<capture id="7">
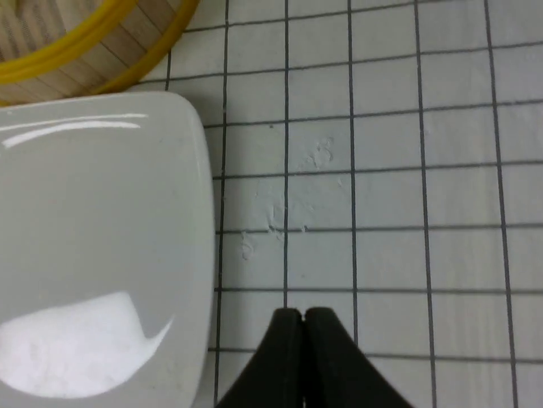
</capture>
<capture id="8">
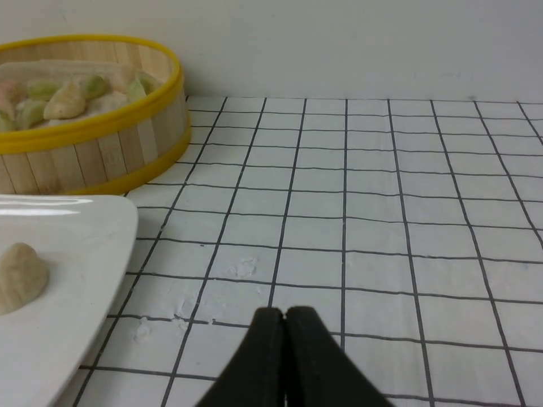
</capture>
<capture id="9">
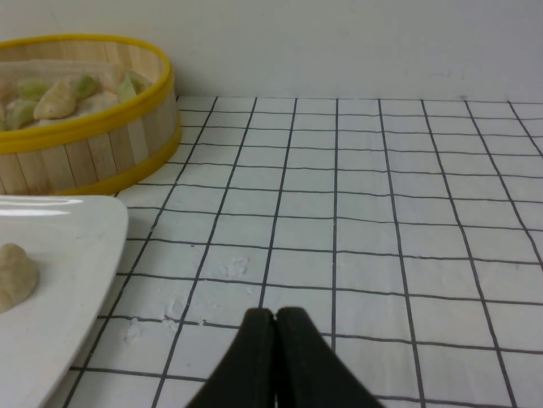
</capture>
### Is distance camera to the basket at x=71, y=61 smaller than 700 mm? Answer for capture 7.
yes

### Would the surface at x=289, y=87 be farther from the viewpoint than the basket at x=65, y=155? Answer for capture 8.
yes

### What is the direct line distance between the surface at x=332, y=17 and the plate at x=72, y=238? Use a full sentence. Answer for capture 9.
The vector from the surface at x=332, y=17 to the plate at x=72, y=238 has a length of 355 mm.

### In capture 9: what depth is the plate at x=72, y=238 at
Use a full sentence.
The camera depth at the plate at x=72, y=238 is 384 mm.

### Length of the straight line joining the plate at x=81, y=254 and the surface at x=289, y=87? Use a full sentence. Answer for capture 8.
From the plate at x=81, y=254 to the surface at x=289, y=87 it is 335 mm.

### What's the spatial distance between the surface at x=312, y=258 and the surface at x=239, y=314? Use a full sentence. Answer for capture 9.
As the crow flies, the surface at x=312, y=258 to the surface at x=239, y=314 is 77 mm.

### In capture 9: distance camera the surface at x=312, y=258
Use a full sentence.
In camera coordinates, the surface at x=312, y=258 has a depth of 382 mm.

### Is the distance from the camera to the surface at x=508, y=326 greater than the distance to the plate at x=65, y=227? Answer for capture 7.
no

